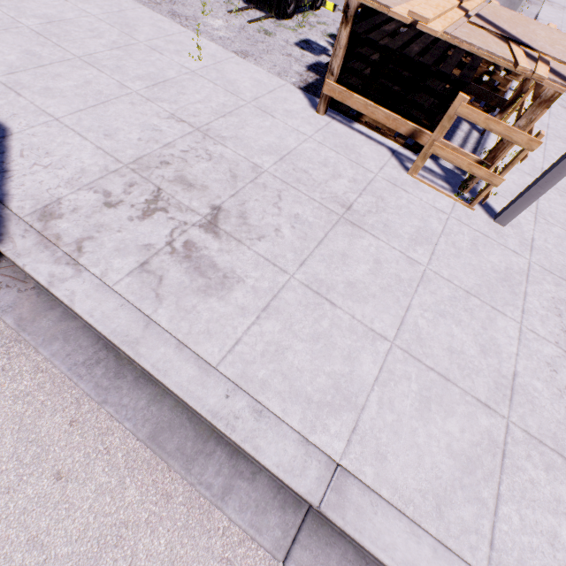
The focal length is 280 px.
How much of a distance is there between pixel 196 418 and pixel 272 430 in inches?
26.0

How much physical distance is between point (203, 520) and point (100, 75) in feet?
19.6

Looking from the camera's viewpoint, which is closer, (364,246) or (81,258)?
(81,258)

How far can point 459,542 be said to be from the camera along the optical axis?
2107 millimetres

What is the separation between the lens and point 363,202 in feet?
13.1

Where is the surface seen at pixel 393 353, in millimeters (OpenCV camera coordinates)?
(1103, 704, 2834)

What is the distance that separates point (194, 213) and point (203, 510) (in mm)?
2822

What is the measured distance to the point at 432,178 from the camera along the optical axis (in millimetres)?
4680

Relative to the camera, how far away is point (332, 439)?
2.31 metres

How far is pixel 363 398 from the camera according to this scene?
2.54 metres

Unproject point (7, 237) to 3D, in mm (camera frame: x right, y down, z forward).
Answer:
(-2612, -432, 2684)

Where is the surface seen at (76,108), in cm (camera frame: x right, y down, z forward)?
(-285, -241, 390)

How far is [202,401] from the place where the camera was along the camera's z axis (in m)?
2.26

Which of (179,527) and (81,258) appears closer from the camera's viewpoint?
(179,527)

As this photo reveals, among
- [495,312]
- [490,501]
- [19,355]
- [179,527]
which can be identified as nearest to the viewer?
[179,527]

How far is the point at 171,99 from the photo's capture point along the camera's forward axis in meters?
4.45

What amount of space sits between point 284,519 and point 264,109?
5.47 meters

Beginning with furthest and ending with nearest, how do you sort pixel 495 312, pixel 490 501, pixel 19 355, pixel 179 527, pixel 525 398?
pixel 495 312 → pixel 525 398 → pixel 19 355 → pixel 490 501 → pixel 179 527

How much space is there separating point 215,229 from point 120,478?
240 cm

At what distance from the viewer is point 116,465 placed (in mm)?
2176

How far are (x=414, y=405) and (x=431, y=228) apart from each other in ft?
8.21

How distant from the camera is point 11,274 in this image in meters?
2.73

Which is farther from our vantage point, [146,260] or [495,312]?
[495,312]
